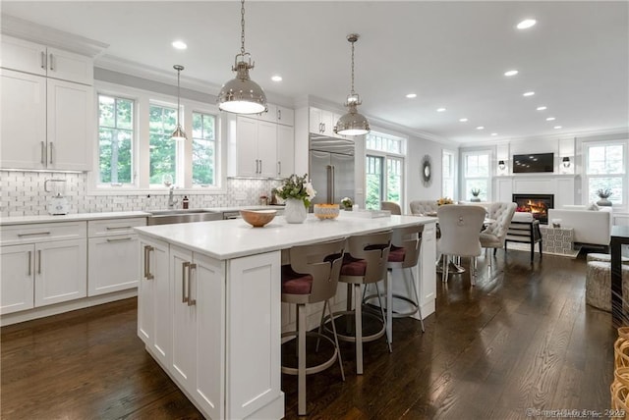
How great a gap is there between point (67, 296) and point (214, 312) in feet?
8.50

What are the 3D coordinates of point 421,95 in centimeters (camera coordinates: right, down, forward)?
(182, -195, 546)

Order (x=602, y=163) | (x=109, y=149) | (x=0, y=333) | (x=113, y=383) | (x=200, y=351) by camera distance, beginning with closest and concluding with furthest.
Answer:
(x=200, y=351) < (x=113, y=383) < (x=0, y=333) < (x=109, y=149) < (x=602, y=163)

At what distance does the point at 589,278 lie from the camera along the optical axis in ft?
11.2

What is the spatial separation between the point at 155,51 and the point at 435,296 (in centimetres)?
416

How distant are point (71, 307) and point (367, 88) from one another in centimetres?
475

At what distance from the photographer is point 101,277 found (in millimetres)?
3391

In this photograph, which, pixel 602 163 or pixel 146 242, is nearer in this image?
pixel 146 242

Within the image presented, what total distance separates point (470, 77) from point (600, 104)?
3.47 m

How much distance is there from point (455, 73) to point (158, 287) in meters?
4.43

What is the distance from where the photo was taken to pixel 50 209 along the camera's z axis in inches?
133

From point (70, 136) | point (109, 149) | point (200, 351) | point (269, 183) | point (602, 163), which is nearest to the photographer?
point (200, 351)

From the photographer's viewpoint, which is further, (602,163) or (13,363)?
(602,163)

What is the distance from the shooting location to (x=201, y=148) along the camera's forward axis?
4852 millimetres

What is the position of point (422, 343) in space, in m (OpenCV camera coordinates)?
(0.86, 1.07, 2.54)

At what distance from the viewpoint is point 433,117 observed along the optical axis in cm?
708

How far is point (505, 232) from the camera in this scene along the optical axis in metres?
4.79

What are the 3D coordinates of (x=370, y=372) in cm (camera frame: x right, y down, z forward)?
(37, 108, 213)

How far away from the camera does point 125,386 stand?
6.48 feet

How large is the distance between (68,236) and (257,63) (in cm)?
285

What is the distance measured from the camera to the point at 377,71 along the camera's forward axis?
14.1ft

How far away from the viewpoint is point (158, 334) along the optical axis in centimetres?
209

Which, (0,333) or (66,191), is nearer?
(0,333)
